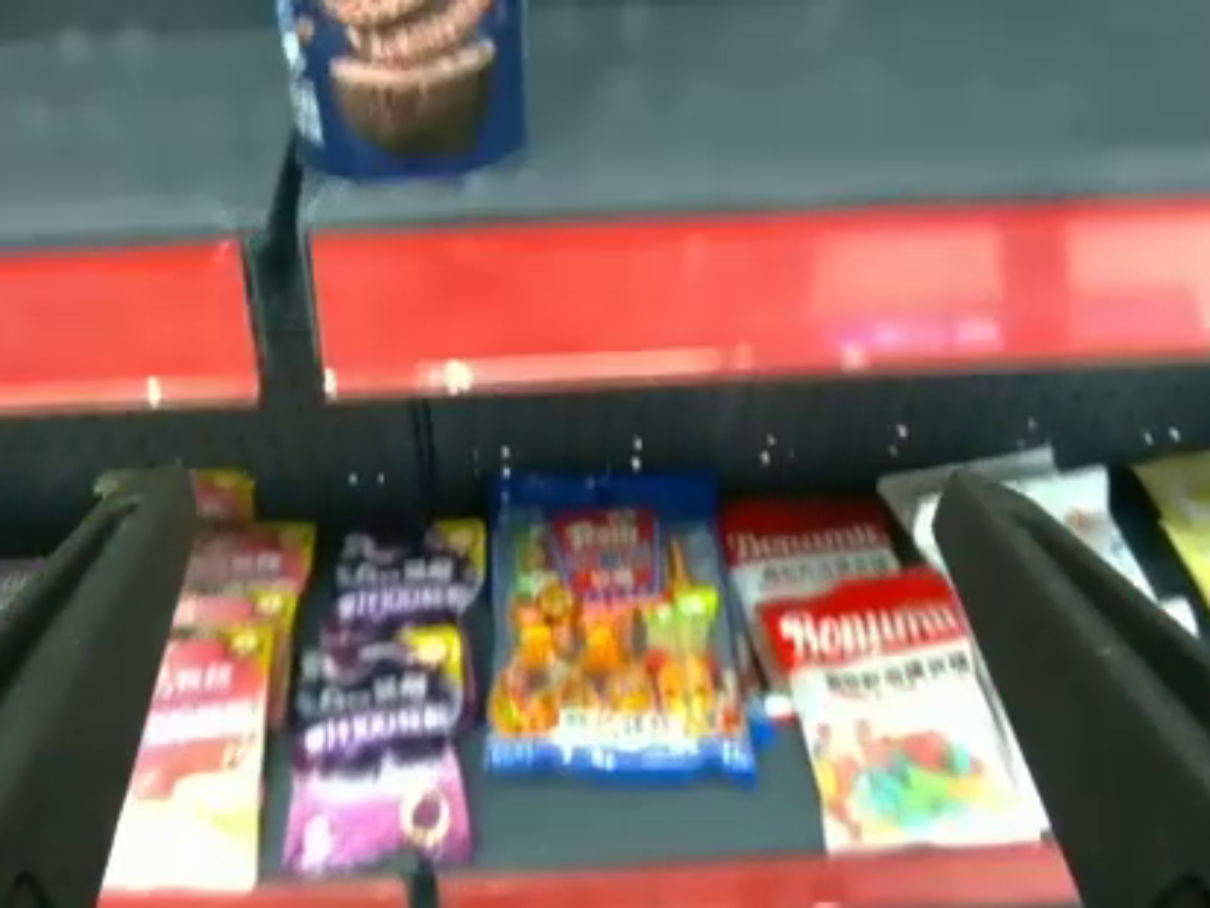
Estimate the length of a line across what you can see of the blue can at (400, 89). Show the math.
Actual span: about 5.9 cm
Endpoints: (291, 89), (522, 89)
Apparent span = 522 - 291 = 231 px
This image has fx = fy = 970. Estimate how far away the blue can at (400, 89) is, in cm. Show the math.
Distance = focal length * actual span / apparent span = 970 * 5.9 / 231 = 24.8 cm
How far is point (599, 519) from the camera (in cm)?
67.3
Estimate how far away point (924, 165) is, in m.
0.248
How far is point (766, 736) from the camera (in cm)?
59.1
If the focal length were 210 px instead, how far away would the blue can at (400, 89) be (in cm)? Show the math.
Distance = focal length * actual span / apparent span = 210 * 5.9 / 231 = 5.4 cm
